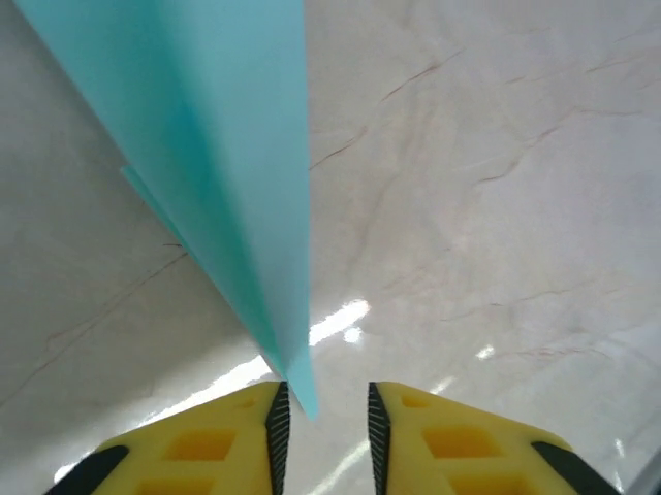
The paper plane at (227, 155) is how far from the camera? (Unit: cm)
10

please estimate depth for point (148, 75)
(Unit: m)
0.09

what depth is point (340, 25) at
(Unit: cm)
11

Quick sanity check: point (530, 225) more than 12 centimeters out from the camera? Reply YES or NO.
YES

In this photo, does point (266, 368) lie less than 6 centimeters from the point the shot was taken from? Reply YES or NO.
NO

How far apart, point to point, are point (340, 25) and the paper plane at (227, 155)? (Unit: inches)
2

